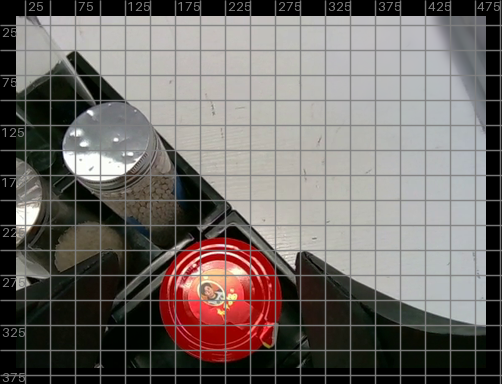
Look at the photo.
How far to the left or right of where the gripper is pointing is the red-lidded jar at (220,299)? 6mm right
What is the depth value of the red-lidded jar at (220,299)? 173mm
